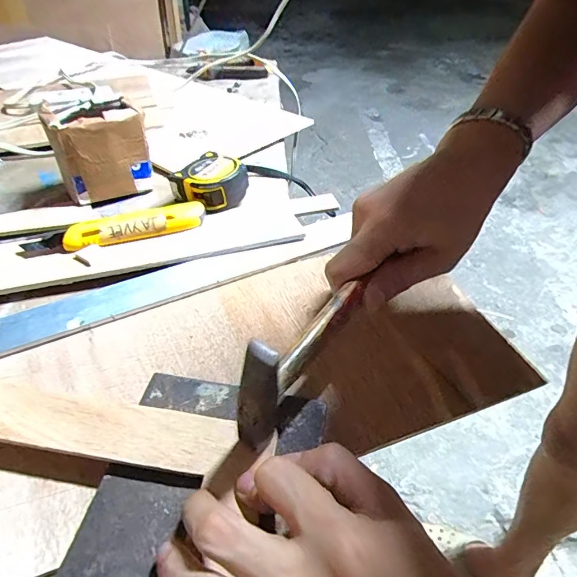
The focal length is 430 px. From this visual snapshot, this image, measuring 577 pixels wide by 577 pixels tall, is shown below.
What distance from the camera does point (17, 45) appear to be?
0.918 meters

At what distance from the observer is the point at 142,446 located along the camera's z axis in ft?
0.780

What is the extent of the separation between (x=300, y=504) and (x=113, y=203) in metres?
0.391

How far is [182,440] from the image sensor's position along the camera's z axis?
9.45 inches

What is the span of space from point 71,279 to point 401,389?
275mm

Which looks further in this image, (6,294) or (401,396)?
(6,294)

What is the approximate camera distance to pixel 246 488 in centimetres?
21.6

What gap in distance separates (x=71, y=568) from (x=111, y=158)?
362 mm

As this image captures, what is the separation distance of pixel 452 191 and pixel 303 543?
0.220 m

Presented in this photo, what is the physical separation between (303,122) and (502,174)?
369 mm

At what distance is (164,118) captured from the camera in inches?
24.50

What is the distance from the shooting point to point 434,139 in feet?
8.091

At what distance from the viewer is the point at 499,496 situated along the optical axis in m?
0.977

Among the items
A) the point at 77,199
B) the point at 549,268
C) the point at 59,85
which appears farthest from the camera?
the point at 549,268

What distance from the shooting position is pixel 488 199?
0.937ft

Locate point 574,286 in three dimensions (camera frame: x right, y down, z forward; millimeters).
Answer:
(979, -7, 1481)

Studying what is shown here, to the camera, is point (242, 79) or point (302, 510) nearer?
point (302, 510)

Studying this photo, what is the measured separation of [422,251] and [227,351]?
0.151 metres

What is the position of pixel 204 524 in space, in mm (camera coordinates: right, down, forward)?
(-34, 94, 172)

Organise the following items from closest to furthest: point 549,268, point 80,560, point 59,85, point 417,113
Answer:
point 80,560, point 59,85, point 549,268, point 417,113

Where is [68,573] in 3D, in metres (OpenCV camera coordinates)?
(-0.103, 0.134, 0.203)

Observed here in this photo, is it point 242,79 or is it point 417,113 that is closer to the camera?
point 242,79

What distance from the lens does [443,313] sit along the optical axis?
342 millimetres
